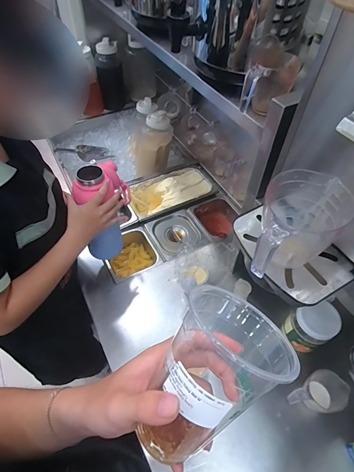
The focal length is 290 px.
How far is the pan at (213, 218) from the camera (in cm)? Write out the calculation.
Edges: (203, 202), (232, 235)
Real span ≈ 15.6 cm
Span in pixels = √((232 − 203)² + (235 − 202)²) = 44 px
Depth = focal length × real span ÷ span in pixels = 290 × 15.6 ÷ 44 = 102.8 cm
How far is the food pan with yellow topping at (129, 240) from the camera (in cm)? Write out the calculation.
Edges: (106, 265), (152, 243)
Real span ≈ 16.3 cm
Span in pixels = √((152 − 106)² + (265 − 243)²) = 51 px
Depth = focal length × real span ÷ span in pixels = 290 × 16.3 ÷ 51 = 92.7 cm
